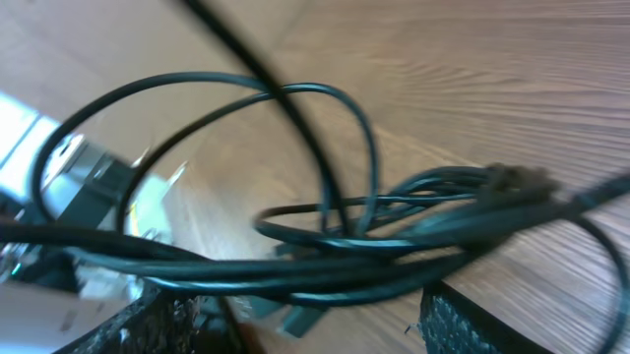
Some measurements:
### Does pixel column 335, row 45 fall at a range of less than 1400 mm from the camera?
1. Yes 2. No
1. Yes

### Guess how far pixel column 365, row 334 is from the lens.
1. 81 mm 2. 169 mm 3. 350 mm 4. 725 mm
3. 350 mm

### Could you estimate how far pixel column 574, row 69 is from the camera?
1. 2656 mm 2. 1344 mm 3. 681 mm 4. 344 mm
4. 344 mm

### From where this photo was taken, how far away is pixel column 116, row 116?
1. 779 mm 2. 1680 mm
1. 779 mm

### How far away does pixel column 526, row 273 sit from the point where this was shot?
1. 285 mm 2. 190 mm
1. 285 mm

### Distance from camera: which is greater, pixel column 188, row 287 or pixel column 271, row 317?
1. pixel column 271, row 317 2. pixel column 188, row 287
1. pixel column 271, row 317

